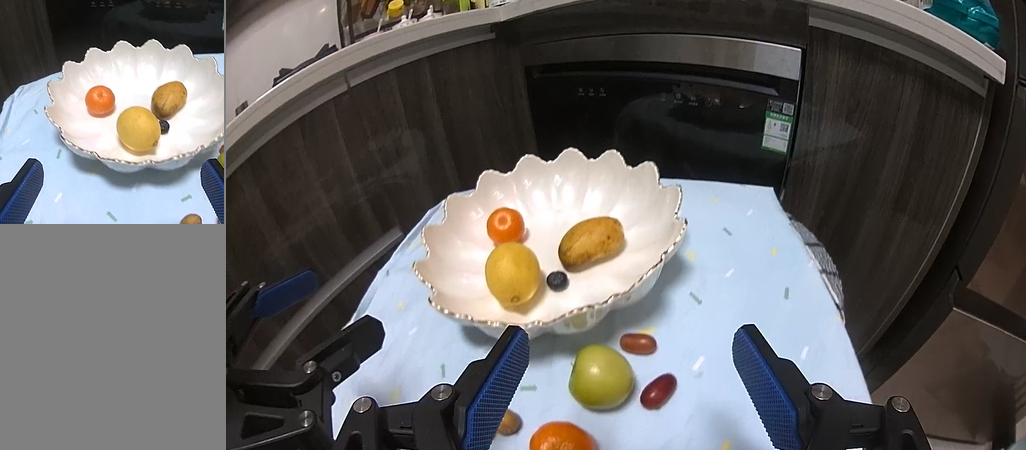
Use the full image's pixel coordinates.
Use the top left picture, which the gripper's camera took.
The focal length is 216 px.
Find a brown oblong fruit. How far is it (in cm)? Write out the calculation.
Pixel: (169, 99)
Edges: (158, 86), (178, 111)
Size in pixels = √((178 − 158)² + (111 − 86)²) = 32 px
Actual size ≈ 5.0 cm
Distance = focal length × actual size ÷ size in pixels = 216 × 5.0 ÷ 32 = 33.8 cm
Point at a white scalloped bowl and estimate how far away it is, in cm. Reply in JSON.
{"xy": [209, 87], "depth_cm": 34.5}
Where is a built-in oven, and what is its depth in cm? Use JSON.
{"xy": [145, 17], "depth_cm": 57.2}
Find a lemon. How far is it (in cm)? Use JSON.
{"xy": [137, 128], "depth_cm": 26.0}
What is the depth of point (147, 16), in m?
0.57
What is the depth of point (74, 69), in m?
0.37
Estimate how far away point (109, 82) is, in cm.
40.0
